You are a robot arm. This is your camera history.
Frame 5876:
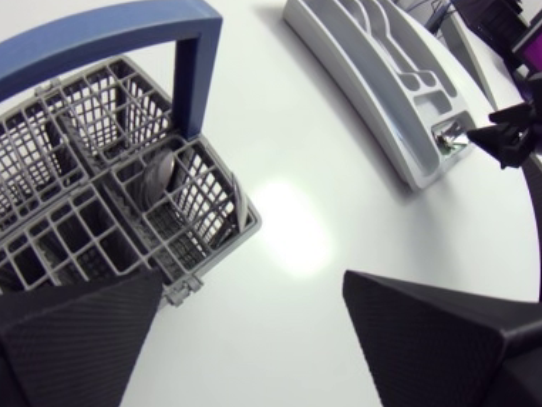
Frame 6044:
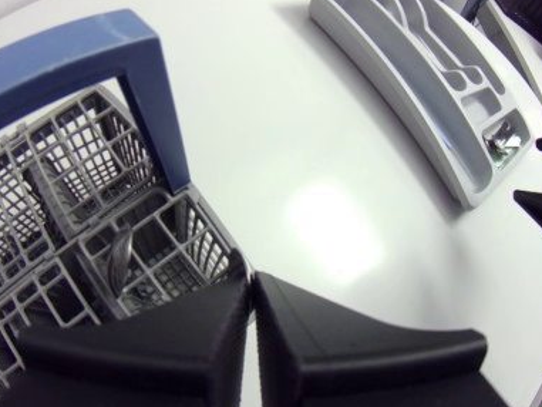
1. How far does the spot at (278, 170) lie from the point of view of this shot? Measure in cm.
29.6 cm
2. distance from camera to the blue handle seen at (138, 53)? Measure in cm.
6.2 cm
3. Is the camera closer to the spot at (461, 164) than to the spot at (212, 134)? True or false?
false
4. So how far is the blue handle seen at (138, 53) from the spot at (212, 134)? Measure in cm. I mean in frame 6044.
23.7 cm
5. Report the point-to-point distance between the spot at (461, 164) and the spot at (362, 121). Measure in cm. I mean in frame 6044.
15.0 cm
